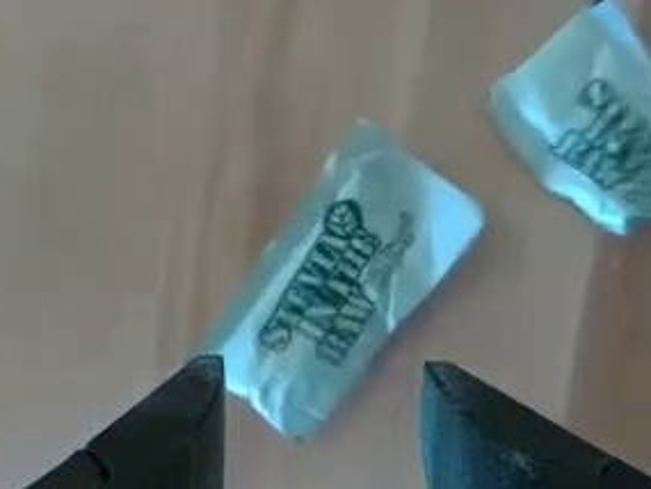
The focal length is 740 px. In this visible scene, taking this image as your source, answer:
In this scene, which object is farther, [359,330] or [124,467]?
[359,330]

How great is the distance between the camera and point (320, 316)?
148 mm

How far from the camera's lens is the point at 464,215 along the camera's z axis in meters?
0.152

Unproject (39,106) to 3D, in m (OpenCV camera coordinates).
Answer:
(-0.058, -0.028, 0.147)

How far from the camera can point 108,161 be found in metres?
0.148

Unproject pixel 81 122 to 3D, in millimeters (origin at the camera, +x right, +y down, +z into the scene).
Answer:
(-50, -25, 148)

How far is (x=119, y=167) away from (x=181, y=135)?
0.56 inches

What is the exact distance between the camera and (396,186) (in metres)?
0.152

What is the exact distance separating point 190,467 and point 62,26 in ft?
0.346

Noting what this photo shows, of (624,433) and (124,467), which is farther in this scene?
(624,433)

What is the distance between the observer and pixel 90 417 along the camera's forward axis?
0.149 meters

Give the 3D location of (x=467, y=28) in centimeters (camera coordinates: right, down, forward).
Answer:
(2.8, -4.4, 15.5)

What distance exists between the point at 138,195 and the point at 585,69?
0.094 m

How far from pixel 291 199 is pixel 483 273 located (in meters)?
0.043

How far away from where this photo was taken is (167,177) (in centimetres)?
15.0

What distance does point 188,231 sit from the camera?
15.0 cm

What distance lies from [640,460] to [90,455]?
12.9 cm

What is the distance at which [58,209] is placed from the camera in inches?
5.81

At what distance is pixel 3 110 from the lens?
0.146m

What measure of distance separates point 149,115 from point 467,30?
6.7 centimetres

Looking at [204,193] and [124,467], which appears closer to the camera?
[124,467]
